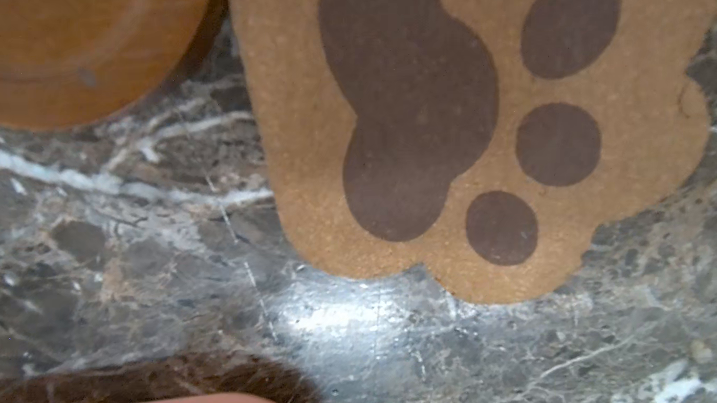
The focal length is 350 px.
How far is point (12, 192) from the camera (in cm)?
10.6
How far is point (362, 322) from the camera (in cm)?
12.5
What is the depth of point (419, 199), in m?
0.108
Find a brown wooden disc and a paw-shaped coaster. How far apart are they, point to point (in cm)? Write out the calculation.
Brown wooden disc: at (35, 27), depth ≈ 8.2 cm
Paw-shaped coaster: at (479, 104), depth ≈ 9.7 cm
Offset across the image ≈ 10.9 cm
Depth offset = 9.7 - 8.2 = 1.5 cm
Straight-line distance = √(offset across the image² + depth offset²) = √(10.9² + 1.5²) = 11.0 cm
